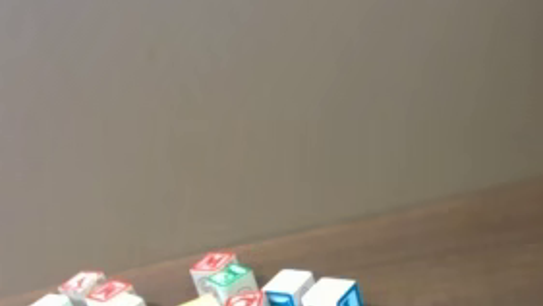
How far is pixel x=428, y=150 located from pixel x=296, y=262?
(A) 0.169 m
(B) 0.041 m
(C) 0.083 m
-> A
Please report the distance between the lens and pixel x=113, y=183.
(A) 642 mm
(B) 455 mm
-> A
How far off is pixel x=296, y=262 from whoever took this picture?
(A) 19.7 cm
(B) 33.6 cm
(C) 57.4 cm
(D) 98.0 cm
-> C
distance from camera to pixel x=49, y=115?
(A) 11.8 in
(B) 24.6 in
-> B
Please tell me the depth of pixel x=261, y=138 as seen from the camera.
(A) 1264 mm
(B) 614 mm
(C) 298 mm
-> B
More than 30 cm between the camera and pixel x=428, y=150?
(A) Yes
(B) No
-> A
